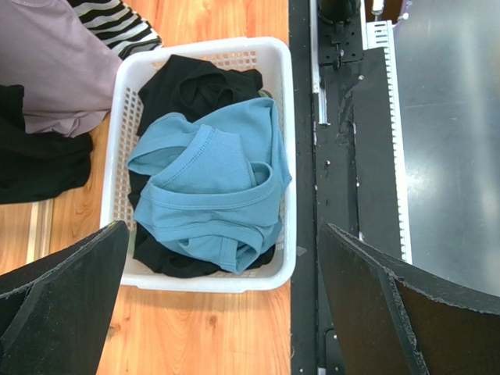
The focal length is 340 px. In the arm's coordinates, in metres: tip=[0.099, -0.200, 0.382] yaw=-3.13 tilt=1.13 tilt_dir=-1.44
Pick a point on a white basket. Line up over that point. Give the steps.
White basket: at (241, 54)
Spot straight below the gripper: (279, 257)
Offset right in the image ~ -0.048 m
Offset up in the image ~ 0.293 m
Image right, in the arm's axes = (cos(yaw), sin(yaw)) = (cos(-3.13), sin(-3.13)) = (-1.000, -0.012)
Image up, in the arm's axes = (-sin(yaw), cos(yaw)) = (0.012, -1.000)
Move = offset right * image right + offset up * image up = -0.048 * (-1.000, -0.012) + 0.293 * (0.012, -1.000) = (0.052, -0.292) m
New position = tip + move = (0.099, -0.200) + (0.052, -0.292) = (0.151, -0.492) m
Length of the move = sqrt(0.052**2 + (-0.292)**2) = 0.297 m
Lined up before moving (within 0.02 m)? 0.297 >= 0.02, so no
